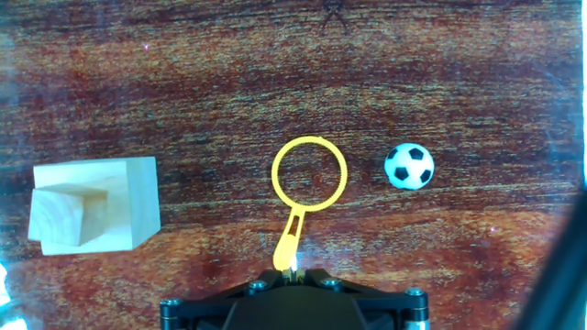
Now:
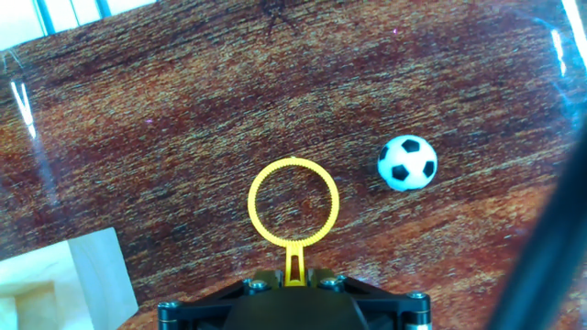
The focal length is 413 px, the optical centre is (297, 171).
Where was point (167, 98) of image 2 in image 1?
[224, 60]
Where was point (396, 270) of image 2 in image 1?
[376, 249]
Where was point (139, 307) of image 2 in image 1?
[161, 228]
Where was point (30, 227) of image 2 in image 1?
[84, 139]
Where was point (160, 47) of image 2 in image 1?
[229, 14]
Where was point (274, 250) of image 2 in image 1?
[282, 209]
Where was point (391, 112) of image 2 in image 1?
[407, 120]
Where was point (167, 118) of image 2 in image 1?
[219, 77]
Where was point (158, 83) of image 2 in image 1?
[219, 45]
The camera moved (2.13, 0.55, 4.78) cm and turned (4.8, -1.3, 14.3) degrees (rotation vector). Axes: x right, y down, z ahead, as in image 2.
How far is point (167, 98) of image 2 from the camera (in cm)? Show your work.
Match in image 1: (224, 60)
Lens distortion: small
With the camera's turn undone = (224, 60) rotated by (-4.8, 1.3, -14.3) degrees = (214, 116)
Parallax in x = 214 - 167 = 47 px
Pixels from centre = 214 - 297 = -83 px
Depth = (focal length * move right - pixels from centre * move ahead) / parallax = (413 * 2.13 - (-83) * 4.78) / 47 = (879.69 - (-396.74)) / 47 = 1276.43 / 47 = 27.2 cm
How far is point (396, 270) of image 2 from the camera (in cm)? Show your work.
Match in image 1: (376, 249)
Lens distortion: small
With the camera's turn undone = (376, 249) rotated by (-4.8, 1.3, -14.3) degrees = (409, 262)
Parallax in x = 409 - 396 = 13 px
Pixels from centre = 409 - 297 = 112 px
Depth = (focal length * move right - pixels from centre * move ahead) / parallax = (413 * 2.13 - 112 * 4.78) / 13 = (879.69 - 535.36) / 13 = 344.33 / 13 = 26.5 cm
